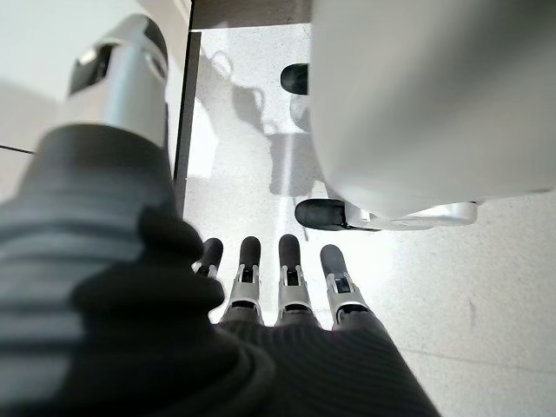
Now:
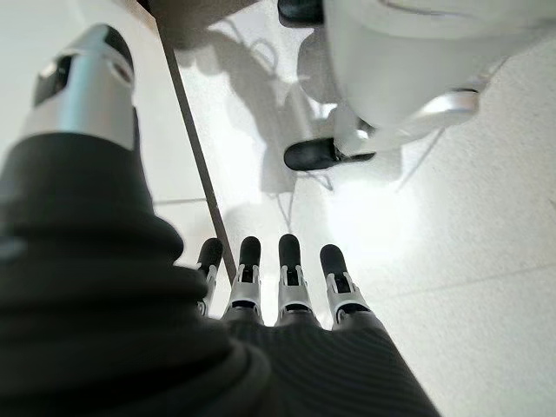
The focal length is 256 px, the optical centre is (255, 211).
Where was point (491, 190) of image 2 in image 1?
[410, 267]
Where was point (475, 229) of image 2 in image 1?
[385, 294]
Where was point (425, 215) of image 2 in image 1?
[350, 266]
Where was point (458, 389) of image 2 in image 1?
out of view
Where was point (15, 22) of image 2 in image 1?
out of view
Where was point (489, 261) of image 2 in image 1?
[386, 325]
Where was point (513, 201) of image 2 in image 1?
[424, 283]
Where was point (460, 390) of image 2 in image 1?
out of view
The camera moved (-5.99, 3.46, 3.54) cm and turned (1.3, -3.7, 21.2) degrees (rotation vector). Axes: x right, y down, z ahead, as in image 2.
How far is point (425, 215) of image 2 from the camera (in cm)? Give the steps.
Same point in image 1: (350, 266)
Lens distortion: small
Corrected for the turn = (350, 266) rotated by (-1.3, 3.7, -21.2) degrees = (384, 231)
Parallax in x = 384 - 425 = -41 px
Pixels from centre = 384 - 255 = 129 px
Depth = (focal length * move right - pixels from centre * move ahead) / parallax = (256 * (-5.99) - 129 * 3.54) / (-41) = (-1533.44 - 456.66) / (-41) = -1990.1 / (-41) = 48.5 cm
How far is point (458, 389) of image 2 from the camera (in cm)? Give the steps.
Same point in image 1: out of view, so can't triangulate
Depth: about 50.5 cm
